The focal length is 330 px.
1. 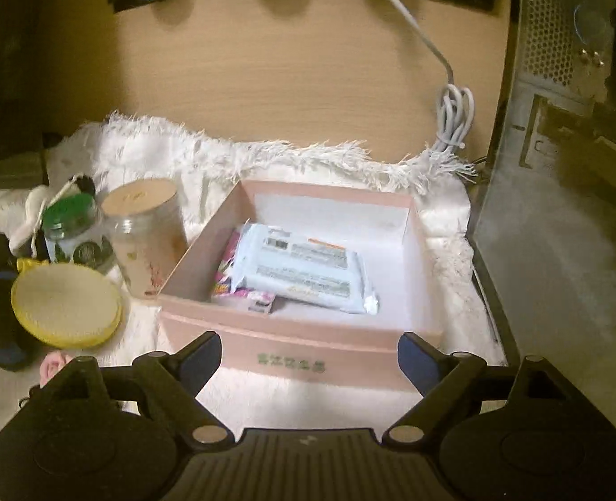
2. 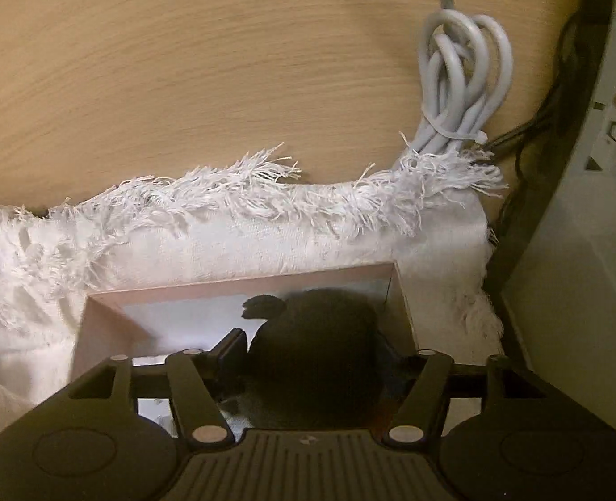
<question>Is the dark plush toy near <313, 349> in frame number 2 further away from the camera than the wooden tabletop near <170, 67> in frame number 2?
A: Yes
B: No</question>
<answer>B</answer>
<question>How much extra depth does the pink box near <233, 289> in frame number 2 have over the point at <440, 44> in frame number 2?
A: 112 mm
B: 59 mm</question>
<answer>B</answer>
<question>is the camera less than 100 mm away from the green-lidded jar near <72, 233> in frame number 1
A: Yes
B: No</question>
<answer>B</answer>
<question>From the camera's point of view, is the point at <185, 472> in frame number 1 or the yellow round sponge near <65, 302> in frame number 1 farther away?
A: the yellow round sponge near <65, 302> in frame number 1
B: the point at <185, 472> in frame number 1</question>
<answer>A</answer>
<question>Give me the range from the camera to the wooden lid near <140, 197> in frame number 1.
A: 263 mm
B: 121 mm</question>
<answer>A</answer>
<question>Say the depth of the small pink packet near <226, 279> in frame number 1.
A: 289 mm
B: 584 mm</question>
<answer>A</answer>
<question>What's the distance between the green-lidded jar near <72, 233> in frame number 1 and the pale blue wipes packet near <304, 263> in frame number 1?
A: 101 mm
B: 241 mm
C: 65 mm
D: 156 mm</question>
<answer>B</answer>
